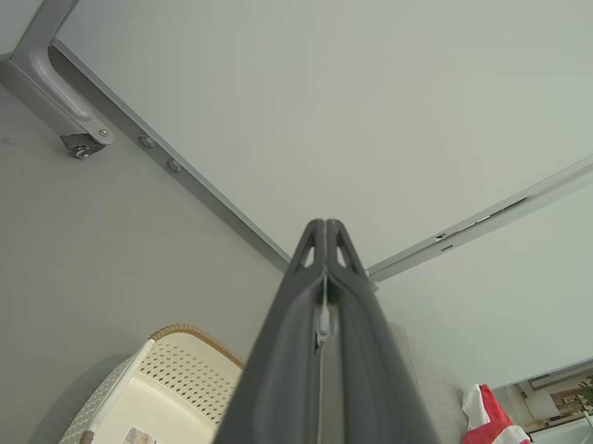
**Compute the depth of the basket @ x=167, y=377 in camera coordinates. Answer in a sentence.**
I'd say 498 mm.

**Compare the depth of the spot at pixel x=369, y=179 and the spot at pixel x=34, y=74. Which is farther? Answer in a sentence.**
The spot at pixel x=369, y=179 is more distant.

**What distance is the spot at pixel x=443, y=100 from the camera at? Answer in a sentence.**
The depth is 624 mm.

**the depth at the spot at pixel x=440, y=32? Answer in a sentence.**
The depth is 548 mm.

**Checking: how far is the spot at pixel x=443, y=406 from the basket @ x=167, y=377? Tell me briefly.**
Around 507 mm, point to point.

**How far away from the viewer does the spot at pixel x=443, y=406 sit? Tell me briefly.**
568 mm, roughly.

